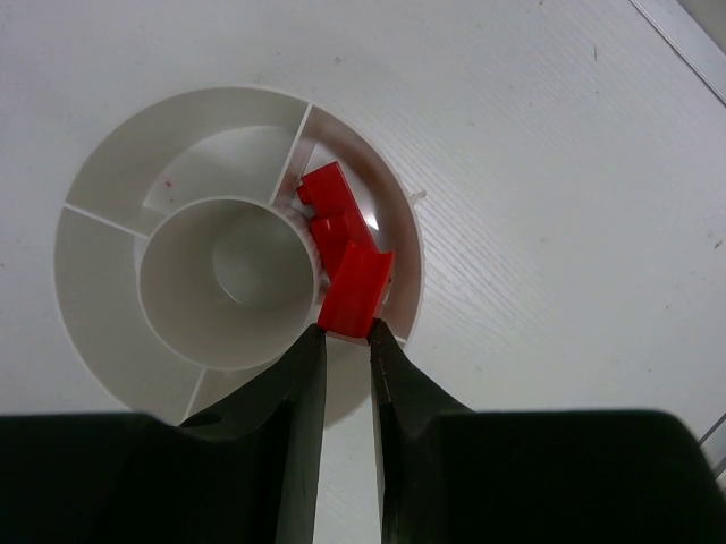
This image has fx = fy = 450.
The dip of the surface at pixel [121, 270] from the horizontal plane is 88 degrees.
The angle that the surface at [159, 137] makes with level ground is 89 degrees.
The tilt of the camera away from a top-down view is 9 degrees.
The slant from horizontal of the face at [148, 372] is 79 degrees.
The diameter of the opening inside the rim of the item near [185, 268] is 5.5 cm.
